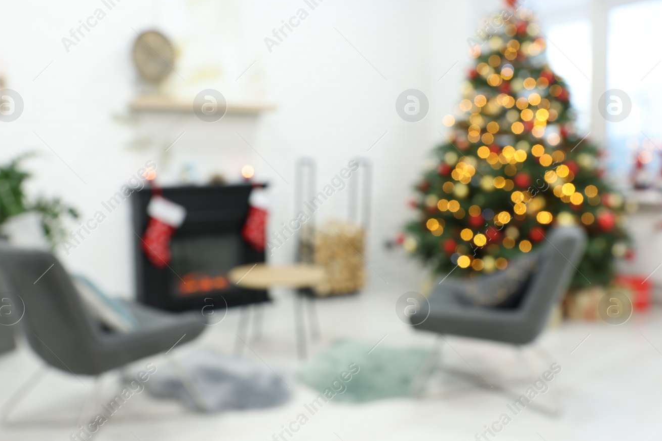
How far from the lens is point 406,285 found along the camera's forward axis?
18.1 ft

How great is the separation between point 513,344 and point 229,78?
9.62 feet

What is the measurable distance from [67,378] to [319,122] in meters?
2.95

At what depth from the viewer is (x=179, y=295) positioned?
4435mm

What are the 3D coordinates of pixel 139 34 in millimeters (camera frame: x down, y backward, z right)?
(-1329, -4127, -1372)

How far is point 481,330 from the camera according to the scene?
285 centimetres

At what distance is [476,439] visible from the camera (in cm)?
254

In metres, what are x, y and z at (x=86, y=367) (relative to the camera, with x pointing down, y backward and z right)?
(0.60, -2.37, -0.99)

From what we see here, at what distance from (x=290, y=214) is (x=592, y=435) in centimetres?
303

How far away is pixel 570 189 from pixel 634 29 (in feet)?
5.74

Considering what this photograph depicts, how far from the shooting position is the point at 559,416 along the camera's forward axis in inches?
109

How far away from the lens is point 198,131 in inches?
178

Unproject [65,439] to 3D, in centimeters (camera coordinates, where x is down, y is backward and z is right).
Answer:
(93, -249, -113)

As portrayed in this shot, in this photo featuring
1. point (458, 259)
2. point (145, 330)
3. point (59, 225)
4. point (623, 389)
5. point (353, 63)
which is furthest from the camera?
point (353, 63)

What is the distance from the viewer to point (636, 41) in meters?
4.92

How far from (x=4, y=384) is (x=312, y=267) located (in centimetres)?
191

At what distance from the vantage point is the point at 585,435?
257 cm

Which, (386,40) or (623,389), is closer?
(623,389)

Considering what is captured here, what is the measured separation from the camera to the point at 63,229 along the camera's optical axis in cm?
358

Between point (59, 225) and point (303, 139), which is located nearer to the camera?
point (59, 225)

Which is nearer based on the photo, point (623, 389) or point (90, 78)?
point (623, 389)

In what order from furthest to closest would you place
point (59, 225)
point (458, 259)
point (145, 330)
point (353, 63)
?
point (353, 63), point (458, 259), point (59, 225), point (145, 330)

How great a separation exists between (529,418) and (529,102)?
2469 mm
